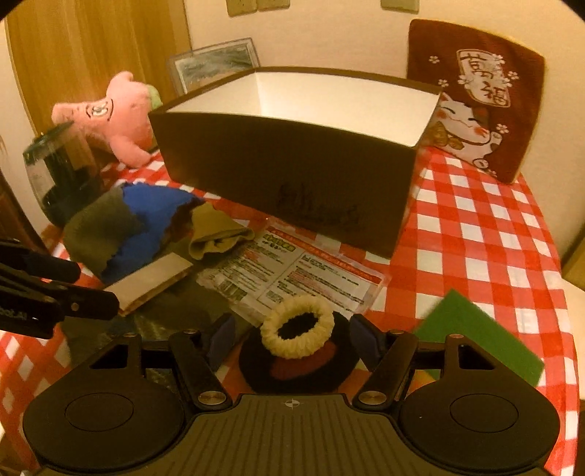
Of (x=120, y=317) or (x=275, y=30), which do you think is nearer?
(x=120, y=317)

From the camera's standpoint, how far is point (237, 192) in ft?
1.04

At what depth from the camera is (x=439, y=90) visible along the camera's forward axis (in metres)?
0.30

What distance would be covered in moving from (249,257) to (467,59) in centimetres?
40.9

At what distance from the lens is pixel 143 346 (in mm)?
81

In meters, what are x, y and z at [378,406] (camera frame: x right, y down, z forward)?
(0.020, 0.036, 0.054)

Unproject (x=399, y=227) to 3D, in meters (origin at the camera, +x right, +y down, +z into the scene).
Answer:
(0.092, -0.022, 0.222)

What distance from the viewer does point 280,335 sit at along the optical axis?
0.18m

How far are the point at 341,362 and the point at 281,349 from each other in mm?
44

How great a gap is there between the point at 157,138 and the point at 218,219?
171 millimetres

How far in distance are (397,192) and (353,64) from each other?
20.18 inches

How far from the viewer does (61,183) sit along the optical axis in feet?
0.95

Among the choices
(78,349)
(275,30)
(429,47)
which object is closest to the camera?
(78,349)

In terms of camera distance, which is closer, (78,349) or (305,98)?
(78,349)

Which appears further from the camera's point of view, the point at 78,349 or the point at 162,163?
the point at 162,163

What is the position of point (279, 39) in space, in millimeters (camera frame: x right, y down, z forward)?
(-30, -526, 522)

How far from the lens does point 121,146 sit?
0.40 metres

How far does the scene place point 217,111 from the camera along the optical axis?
1.338 feet

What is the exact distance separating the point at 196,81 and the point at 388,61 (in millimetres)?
441

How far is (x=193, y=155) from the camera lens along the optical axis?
31.0cm

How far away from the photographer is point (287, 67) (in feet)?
1.31

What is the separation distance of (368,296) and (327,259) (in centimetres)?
5.5

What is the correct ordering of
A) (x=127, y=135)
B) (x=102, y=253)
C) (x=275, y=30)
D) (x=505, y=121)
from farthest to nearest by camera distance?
(x=275, y=30)
(x=127, y=135)
(x=505, y=121)
(x=102, y=253)
